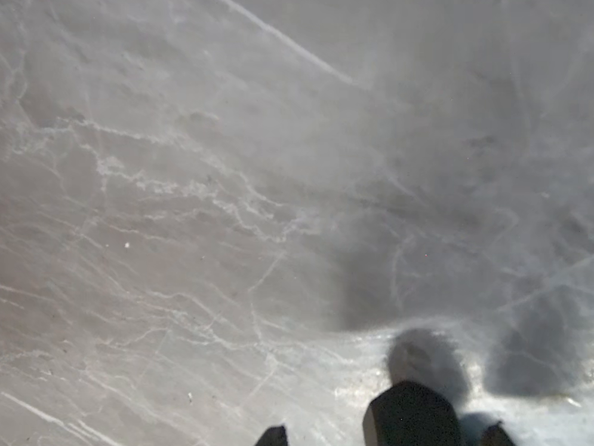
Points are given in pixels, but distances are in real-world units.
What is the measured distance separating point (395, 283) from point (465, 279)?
1.9cm

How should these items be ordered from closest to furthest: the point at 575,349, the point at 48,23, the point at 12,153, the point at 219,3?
the point at 575,349, the point at 219,3, the point at 48,23, the point at 12,153

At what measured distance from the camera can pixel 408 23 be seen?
0.09 m

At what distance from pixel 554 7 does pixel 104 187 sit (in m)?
0.14

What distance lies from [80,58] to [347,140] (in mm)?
86

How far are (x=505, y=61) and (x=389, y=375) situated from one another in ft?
0.27

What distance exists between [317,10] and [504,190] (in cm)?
6.1

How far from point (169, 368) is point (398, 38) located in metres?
0.12

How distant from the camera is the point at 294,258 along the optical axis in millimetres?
119

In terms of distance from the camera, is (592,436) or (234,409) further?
(234,409)

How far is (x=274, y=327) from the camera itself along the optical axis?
128mm

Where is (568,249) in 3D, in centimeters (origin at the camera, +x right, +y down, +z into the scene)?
(6.4, 0.6, 8.3)

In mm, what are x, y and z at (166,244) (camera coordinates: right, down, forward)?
(-39, 6, 139)

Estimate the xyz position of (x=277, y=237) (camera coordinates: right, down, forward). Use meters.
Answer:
(-0.004, 0.004, 0.119)

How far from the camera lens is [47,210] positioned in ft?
0.52

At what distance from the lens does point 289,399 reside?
13.2cm

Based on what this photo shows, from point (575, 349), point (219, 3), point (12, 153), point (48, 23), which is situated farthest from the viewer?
point (12, 153)

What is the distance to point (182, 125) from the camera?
0.12m

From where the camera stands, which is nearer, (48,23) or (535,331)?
(535,331)

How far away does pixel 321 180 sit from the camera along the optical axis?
10.9 cm

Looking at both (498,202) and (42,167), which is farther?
(42,167)

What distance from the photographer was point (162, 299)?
14.5 centimetres

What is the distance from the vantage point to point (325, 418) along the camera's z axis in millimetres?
127
